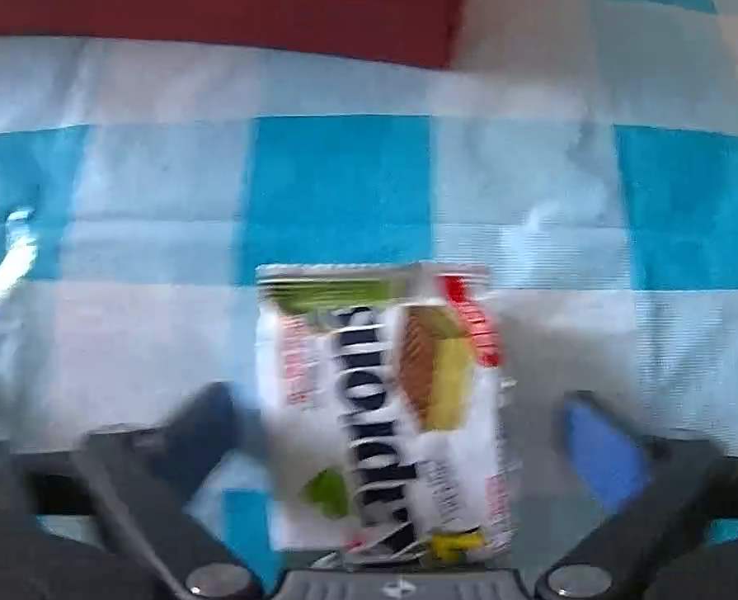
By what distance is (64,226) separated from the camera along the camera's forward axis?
0.581ft

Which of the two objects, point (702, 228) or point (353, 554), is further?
point (702, 228)

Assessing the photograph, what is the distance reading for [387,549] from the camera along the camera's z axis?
125 mm

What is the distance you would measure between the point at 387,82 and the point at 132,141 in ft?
0.277

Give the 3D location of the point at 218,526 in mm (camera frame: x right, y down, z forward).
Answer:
(-40, 61, 153)

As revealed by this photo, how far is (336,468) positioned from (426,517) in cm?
2.2

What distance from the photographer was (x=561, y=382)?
15.9 centimetres

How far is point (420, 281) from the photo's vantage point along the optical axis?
138mm

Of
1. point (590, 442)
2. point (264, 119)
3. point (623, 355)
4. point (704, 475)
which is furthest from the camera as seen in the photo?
point (264, 119)

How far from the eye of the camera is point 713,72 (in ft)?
0.599

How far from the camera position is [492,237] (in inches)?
6.68

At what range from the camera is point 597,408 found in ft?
0.384

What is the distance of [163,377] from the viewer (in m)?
0.165

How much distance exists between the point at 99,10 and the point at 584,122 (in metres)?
0.168

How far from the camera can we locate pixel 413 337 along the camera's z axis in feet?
0.437

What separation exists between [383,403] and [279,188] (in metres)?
0.077

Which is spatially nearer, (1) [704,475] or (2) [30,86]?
(1) [704,475]

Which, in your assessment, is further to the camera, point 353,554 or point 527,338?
point 527,338

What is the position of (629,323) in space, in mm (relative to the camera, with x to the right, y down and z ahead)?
(73, 7, 162)

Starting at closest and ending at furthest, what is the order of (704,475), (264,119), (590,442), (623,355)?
(704,475) < (590,442) < (623,355) < (264,119)

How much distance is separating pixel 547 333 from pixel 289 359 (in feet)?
0.235

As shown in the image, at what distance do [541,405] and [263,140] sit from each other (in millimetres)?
112

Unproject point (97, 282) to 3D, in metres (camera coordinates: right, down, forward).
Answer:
(-0.082, -0.004, 0.172)
